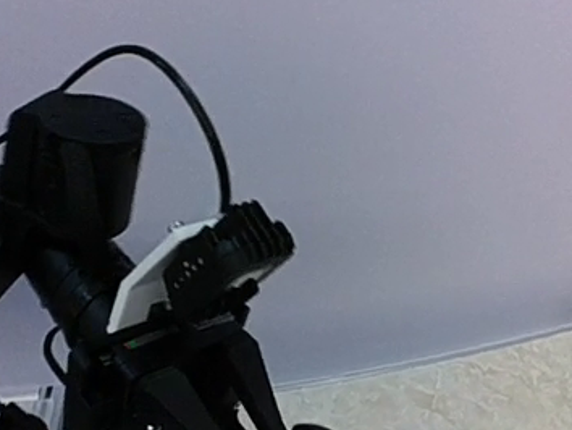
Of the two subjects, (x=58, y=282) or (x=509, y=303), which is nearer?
(x=58, y=282)

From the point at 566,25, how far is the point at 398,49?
0.214 metres

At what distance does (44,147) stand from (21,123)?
21mm

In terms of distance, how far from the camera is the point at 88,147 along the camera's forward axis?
246 millimetres

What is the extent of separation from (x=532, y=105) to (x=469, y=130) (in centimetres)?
8.7

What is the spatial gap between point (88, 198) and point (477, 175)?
1.633 ft

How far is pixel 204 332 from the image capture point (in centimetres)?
25.3

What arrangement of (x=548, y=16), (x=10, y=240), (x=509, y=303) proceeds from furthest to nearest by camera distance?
(x=509, y=303) → (x=548, y=16) → (x=10, y=240)

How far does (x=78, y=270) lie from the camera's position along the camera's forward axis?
27.9cm

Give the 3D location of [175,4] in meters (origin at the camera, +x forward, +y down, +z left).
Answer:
(0.504, -0.204, 0.109)

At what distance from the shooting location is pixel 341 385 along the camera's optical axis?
25.86 inches

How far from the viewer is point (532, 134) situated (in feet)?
2.030

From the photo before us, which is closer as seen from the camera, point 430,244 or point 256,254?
point 256,254

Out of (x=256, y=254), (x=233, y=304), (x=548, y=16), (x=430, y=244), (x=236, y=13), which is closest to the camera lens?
(x=256, y=254)

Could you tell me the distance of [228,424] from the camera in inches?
10.14

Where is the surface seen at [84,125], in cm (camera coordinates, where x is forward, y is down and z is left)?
(25.9, -4.5, 9.9)

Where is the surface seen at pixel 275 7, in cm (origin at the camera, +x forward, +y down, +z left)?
(52.0, -20.5, 1.2)

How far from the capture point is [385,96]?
576mm

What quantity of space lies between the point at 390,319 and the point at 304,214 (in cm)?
19.8

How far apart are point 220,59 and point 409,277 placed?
0.355 meters

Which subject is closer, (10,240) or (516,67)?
(10,240)

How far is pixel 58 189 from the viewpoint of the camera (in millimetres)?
256

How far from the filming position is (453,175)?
628 mm
